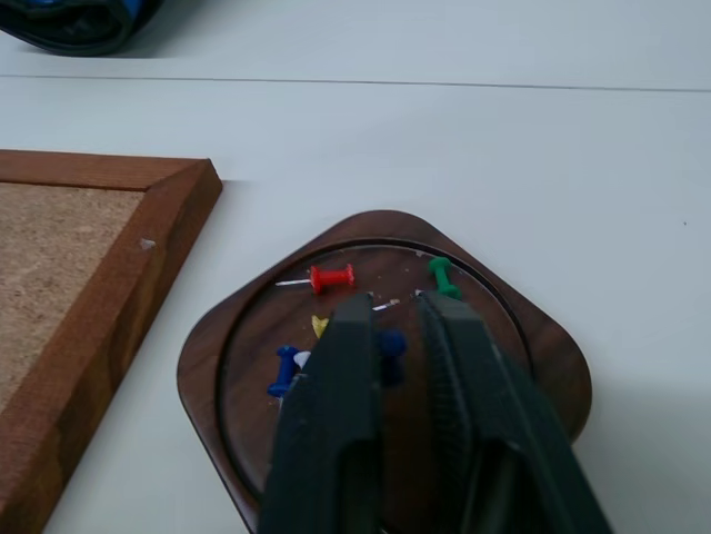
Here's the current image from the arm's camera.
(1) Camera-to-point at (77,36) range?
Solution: 25.6 cm.
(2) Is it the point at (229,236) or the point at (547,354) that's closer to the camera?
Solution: The point at (547,354).
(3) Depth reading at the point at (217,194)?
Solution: 17.6 cm.
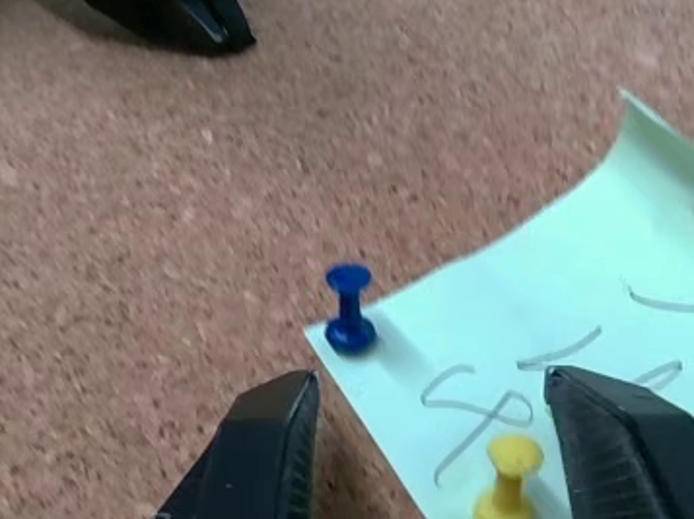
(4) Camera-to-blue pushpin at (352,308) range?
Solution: 11.2 cm.
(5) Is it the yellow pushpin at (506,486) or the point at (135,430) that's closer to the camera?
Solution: The yellow pushpin at (506,486).
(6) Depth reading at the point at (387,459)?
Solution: 10.4 cm.
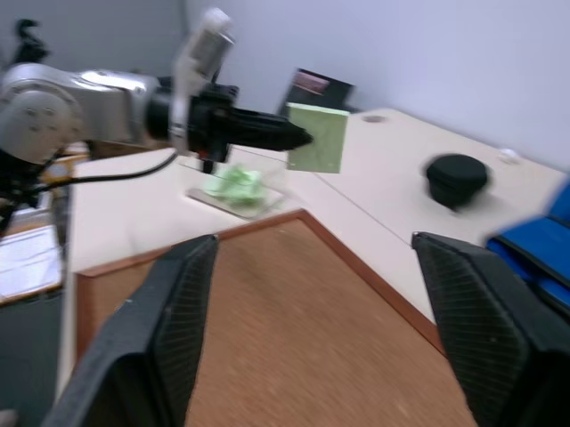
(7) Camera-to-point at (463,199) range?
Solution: 51.6 cm.
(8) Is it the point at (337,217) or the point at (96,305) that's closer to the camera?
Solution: The point at (96,305).
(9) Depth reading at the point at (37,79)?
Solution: 26.1 cm.
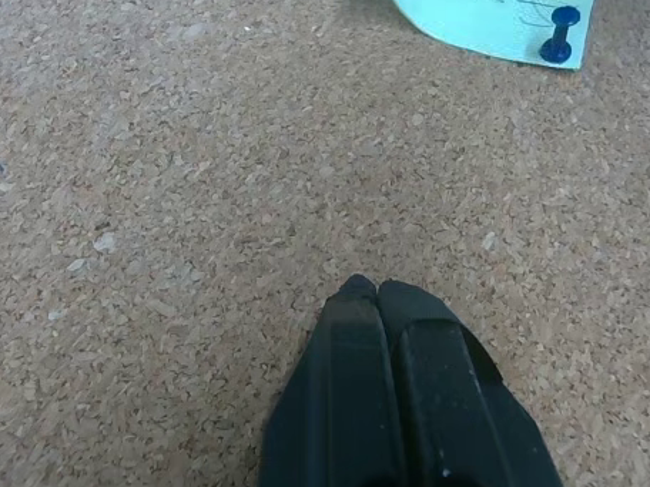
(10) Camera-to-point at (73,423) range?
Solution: 9.1 cm.
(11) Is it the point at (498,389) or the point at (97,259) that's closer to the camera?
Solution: The point at (498,389).
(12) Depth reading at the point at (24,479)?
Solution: 8.6 cm.
